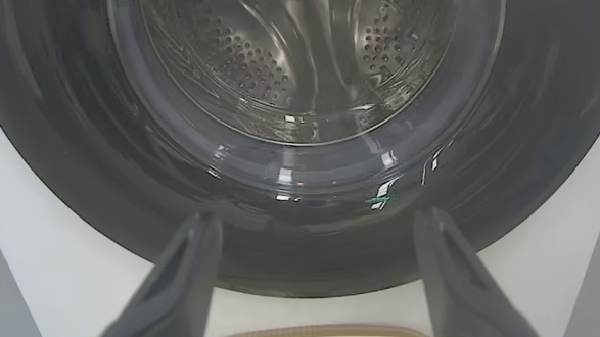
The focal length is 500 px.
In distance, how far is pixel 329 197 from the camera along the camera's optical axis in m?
0.457

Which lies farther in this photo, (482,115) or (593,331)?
(593,331)

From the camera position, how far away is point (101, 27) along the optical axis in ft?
1.219

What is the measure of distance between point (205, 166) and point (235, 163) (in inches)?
1.01

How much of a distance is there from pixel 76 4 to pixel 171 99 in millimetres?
102

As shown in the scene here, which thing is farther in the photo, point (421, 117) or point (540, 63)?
point (421, 117)

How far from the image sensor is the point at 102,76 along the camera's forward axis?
1.276ft

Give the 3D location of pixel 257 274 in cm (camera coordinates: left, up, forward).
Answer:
(3.8, -9.6, 46.5)

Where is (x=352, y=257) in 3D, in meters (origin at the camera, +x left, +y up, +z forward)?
(-0.048, -0.081, 0.460)

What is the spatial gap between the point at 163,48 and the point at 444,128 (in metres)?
0.246

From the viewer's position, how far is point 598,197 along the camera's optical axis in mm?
475

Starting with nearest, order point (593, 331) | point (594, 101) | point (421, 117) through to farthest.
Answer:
point (594, 101)
point (421, 117)
point (593, 331)

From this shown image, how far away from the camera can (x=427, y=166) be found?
17.39 inches

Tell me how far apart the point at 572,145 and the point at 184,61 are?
1.054 ft

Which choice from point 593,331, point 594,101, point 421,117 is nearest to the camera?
point 594,101

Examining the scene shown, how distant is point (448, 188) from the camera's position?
0.435 meters

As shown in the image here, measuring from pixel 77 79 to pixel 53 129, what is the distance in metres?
0.043

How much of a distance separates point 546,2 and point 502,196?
166 millimetres

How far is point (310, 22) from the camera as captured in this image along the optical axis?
0.413 m

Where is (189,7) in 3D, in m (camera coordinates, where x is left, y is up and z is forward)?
(0.087, 0.127, 0.394)

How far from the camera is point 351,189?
459 millimetres

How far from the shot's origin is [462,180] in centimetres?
43.1

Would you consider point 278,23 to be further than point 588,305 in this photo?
No
